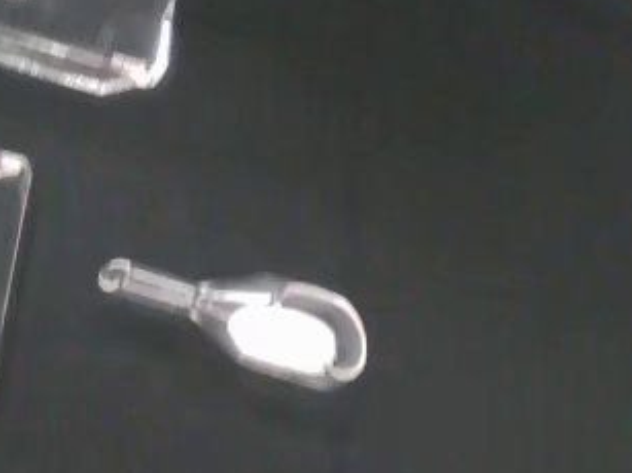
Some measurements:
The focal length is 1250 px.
Question: Work out how far the spot at <402, 99> is from the camera's viewpoint. Tell me briefly.
Answer: Roughly 0.575 m from the viewpoint.

Question: how far away is the spot at <573, 260> from the camera in this shot
Answer in a sentence.
Answer: It's about 0.574 m away.

Question: Is distance camera to the spot at <453, 3> smaller than 0.45 m? Return a boolean.
Answer: False

Question: If I drew a straight line from the spot at <402, 99> to the spot at <573, 260>, how long would it be? Tell me briefly.
Answer: About 0.105 m, straight-line.

Question: Give the depth of the spot at <99, 1> relative to the camera. Tell me briefly.
Answer: 0.285 m from the camera.

